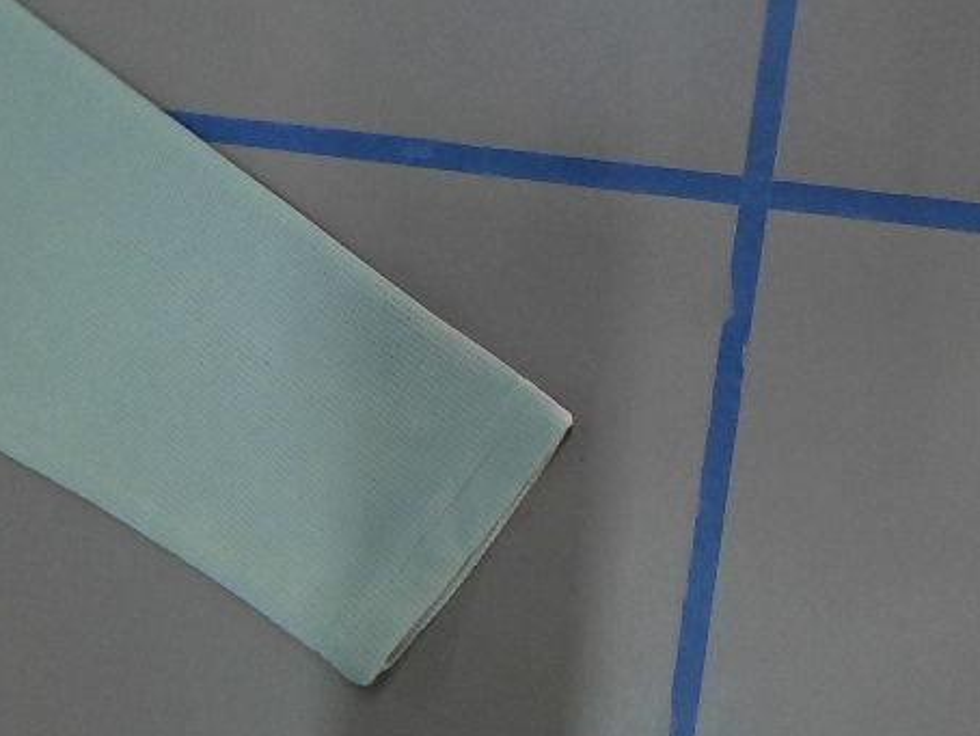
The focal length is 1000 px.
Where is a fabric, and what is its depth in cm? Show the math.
Position in the image: (132, 320)
Opposite edges: (28, 463), (243, 174)
Span in the image = √((243 − 28)² + (463 − 174)²) = 360 px
Physical span ≈ 13.6 cm
Depth = focal length × physical span / span in the image = 1000 × 13.6 / 360 = 37.8 cm
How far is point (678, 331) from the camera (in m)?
0.35
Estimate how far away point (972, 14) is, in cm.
34.2
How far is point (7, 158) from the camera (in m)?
0.37
